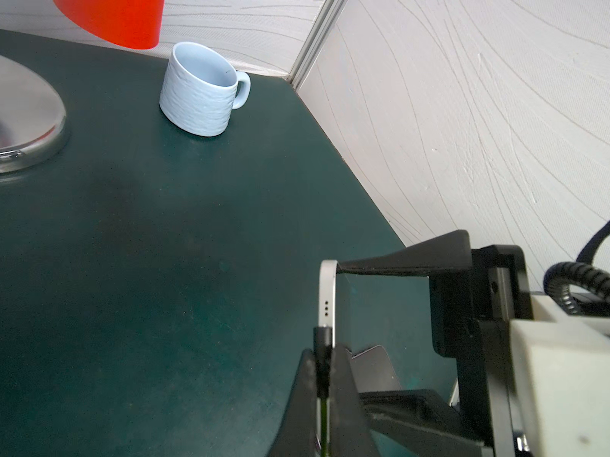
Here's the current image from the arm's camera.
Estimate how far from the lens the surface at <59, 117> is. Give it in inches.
11.6 in
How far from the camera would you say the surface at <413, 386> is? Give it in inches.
15.2 in
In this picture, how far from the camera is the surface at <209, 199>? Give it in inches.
14.3 in
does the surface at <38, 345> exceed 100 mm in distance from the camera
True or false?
true
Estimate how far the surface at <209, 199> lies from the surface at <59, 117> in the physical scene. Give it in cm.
17.3 cm
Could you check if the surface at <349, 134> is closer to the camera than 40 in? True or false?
true
